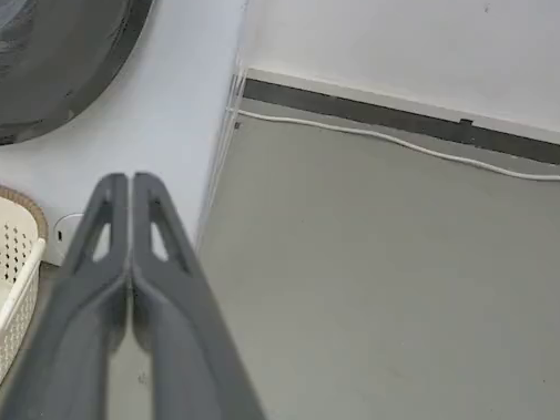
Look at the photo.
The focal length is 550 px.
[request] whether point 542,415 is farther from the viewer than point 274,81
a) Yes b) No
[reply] b
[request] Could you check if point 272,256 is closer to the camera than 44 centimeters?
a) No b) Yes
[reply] a
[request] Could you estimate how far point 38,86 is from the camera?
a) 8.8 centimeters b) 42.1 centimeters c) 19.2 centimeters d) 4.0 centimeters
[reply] b
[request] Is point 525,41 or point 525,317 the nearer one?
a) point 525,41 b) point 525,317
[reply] b
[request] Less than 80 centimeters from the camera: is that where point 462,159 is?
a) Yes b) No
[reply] b
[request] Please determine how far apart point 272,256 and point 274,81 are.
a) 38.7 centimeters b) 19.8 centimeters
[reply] a
